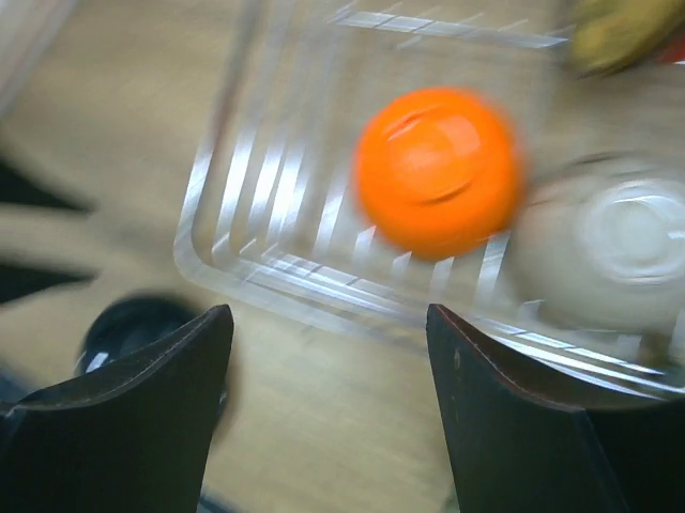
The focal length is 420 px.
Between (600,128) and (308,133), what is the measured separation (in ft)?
0.713

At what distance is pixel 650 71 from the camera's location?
279mm

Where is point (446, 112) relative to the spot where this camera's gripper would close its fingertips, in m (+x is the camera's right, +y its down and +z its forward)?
(0.064, -0.103, 0.090)

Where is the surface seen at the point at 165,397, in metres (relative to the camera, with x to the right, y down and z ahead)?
(-0.040, 0.031, 0.094)

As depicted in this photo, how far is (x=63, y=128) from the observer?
43.6 centimetres

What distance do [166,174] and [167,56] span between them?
0.385 feet

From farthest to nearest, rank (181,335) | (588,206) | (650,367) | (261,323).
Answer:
(261,323) > (650,367) > (588,206) > (181,335)

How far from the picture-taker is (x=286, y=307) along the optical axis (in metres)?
0.347

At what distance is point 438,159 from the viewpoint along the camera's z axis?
0.238m

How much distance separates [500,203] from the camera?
0.239 meters

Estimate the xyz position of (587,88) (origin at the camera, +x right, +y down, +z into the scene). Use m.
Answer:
(0.169, -0.119, 0.290)

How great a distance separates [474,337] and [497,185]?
0.488ft

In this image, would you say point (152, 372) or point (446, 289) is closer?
point (152, 372)

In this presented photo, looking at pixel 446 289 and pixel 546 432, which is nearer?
pixel 546 432

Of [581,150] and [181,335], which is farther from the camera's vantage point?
[581,150]

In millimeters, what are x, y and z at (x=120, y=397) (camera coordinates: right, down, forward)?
(-41, 25, 75)

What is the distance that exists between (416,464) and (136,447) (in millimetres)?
271

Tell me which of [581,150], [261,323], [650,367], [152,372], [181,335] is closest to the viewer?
[152,372]

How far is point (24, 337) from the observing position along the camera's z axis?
43.4 centimetres

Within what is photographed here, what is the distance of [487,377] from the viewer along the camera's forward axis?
8.6 cm

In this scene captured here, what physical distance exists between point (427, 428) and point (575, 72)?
0.905ft

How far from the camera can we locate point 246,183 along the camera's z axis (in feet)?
1.201

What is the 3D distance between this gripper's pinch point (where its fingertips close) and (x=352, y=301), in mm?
182

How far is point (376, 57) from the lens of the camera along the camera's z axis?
1.110 feet

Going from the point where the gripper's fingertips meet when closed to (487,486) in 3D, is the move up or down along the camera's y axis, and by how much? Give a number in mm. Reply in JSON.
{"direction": "down", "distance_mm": 29}

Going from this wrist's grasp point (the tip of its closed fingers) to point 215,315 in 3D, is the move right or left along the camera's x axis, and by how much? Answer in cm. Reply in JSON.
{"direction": "left", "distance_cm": 3.5}
